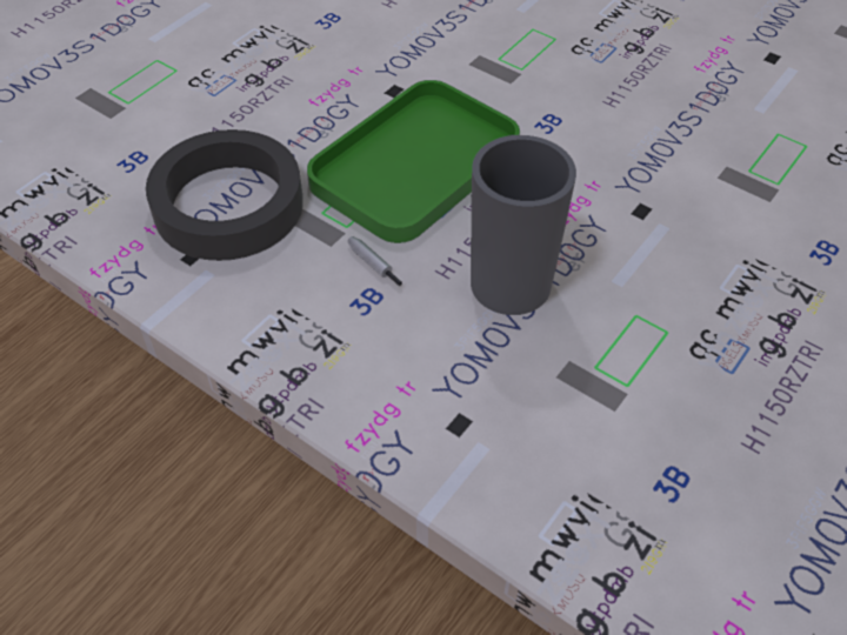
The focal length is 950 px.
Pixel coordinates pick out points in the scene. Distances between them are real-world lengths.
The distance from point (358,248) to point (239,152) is 12.1cm.
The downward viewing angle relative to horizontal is 51°.
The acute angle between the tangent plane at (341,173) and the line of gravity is 90°.
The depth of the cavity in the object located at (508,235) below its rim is 9.4cm.
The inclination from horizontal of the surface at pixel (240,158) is 90°.
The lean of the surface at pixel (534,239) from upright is 2°.
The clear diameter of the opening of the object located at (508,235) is 5.1cm.
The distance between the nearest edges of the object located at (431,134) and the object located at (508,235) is 4.5cm.
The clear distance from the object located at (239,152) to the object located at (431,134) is 0.6cm.
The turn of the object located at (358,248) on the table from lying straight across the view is 49°.
